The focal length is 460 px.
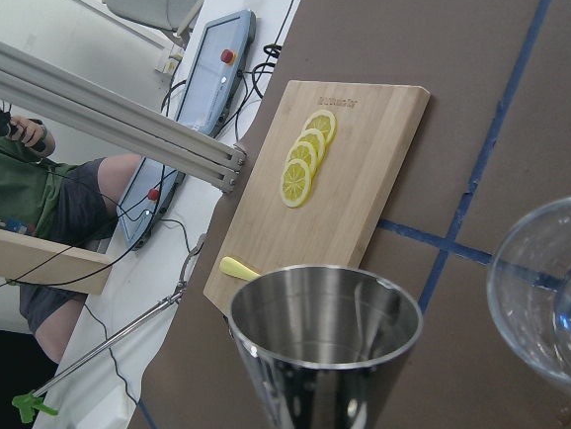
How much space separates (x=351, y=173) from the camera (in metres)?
0.507

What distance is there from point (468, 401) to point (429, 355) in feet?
0.158

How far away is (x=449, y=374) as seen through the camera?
1.228ft

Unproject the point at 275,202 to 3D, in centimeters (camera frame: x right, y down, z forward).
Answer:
(-1.3, -1.6, 59.5)

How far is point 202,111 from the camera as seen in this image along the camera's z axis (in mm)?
1063

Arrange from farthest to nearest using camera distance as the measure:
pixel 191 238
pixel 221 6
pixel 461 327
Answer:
pixel 221 6 → pixel 191 238 → pixel 461 327

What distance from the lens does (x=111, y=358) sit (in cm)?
109.7

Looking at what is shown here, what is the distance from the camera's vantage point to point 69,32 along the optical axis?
2.261 metres

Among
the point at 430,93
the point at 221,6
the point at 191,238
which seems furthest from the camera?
the point at 221,6

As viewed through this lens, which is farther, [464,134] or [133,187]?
[133,187]

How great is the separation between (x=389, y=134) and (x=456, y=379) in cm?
24.5

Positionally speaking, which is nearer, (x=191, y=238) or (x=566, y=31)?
(x=566, y=31)

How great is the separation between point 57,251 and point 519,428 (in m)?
1.164

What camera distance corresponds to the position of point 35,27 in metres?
2.173

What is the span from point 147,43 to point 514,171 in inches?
97.05

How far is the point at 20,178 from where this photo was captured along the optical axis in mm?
1480

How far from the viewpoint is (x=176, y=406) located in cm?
65.3

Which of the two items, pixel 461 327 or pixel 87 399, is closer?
pixel 461 327

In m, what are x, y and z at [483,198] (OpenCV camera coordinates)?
(0.171, -0.014, 0.399)

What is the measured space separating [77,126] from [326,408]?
1.641 ft

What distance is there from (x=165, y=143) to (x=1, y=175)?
1.107 meters

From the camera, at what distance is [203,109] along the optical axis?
1.057 m

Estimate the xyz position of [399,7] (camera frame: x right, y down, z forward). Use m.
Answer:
(0.136, -0.247, 0.550)
